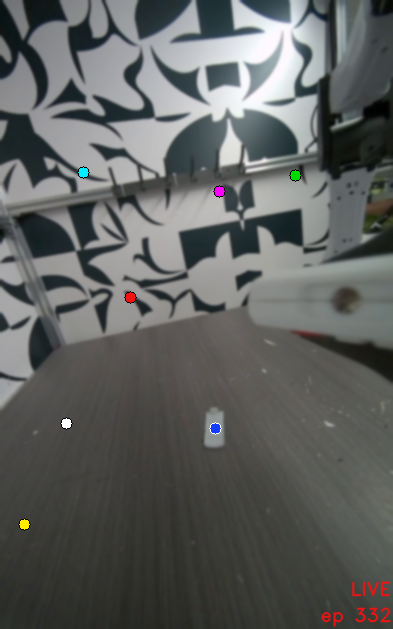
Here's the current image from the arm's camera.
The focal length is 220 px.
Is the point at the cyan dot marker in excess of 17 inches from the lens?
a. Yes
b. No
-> a
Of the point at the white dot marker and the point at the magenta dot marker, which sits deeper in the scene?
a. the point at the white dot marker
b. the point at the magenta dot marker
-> b
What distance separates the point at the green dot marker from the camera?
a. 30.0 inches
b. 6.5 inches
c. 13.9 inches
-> a
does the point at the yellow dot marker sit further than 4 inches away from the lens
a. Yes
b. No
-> a
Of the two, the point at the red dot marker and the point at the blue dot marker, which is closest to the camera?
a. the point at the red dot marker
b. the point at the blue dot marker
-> b
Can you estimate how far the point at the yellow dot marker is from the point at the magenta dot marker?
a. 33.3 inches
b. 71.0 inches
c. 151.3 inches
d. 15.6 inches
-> a
